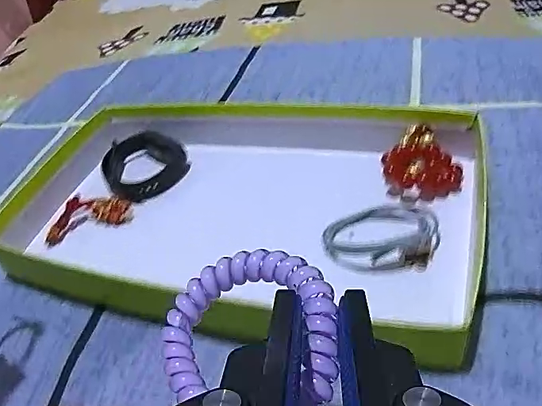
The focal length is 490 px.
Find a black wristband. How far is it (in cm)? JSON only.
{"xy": [152, 143], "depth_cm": 33.2}
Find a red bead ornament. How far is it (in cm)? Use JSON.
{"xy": [417, 164], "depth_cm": 27.2}
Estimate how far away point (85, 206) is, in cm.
29.6
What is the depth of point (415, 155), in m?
0.28
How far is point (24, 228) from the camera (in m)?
0.28
